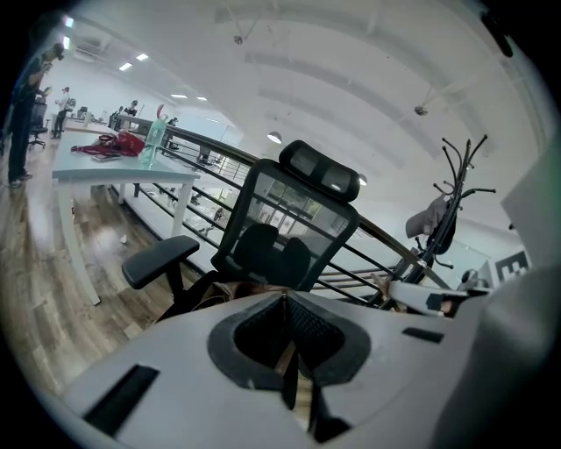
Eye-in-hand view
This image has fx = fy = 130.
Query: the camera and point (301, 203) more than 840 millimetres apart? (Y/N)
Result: N.
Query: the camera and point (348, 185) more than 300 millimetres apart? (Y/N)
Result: Y.
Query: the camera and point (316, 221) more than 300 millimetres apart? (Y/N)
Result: Y.
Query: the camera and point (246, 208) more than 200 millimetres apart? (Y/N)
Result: Y.
